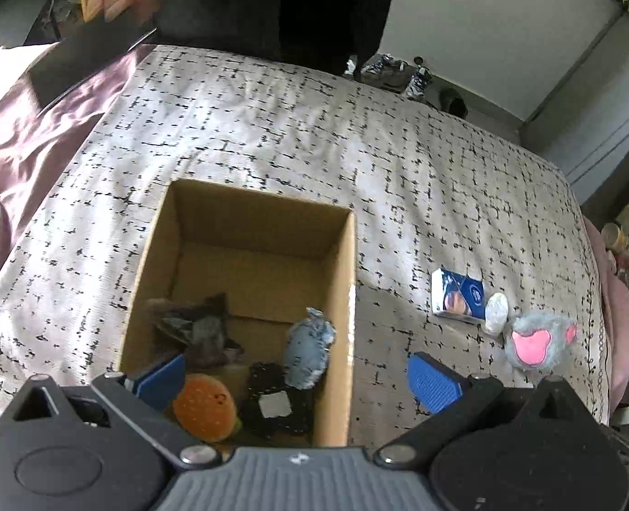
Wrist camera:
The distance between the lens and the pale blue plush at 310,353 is 26.8 cm.
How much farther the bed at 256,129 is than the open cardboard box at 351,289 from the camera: 17.7 cm.
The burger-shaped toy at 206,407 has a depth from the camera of 23.6 cm.
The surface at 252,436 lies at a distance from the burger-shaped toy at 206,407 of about 5.1 cm.
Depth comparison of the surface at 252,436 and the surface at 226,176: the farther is the surface at 226,176.
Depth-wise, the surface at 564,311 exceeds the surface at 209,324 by 16.0 cm.
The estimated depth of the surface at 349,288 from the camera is 24.3 cm.
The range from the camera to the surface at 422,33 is 118.7 cm.
